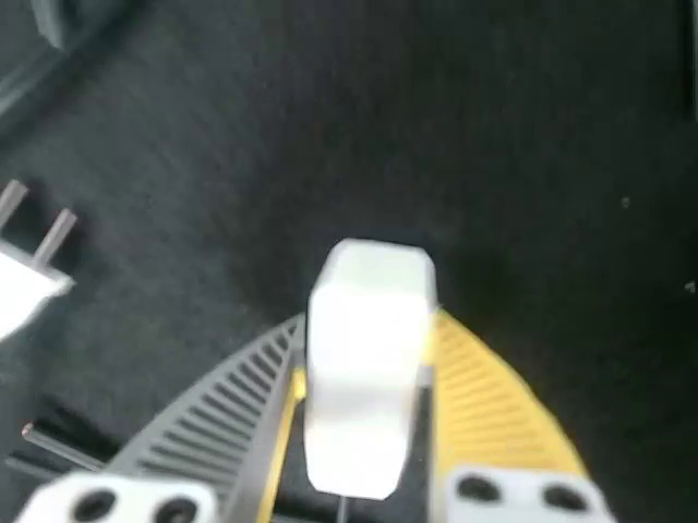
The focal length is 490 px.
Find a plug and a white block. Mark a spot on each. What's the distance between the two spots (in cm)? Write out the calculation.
Plug: pixel (29, 282), depth ≈ 10.6 cm
White block: pixel (372, 305), depth ≈ 9.6 cm
Offset in the image plane ≈ 7.3 cm
Depth offset = 10.6 - 9.6 = 1.0 cm
Total distance = √(offset in the image plane² + depth offset²) = √(7.3² + 1.0²) = 7.4 cm
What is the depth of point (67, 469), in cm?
13.7
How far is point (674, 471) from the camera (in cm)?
12.6
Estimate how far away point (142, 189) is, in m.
0.111
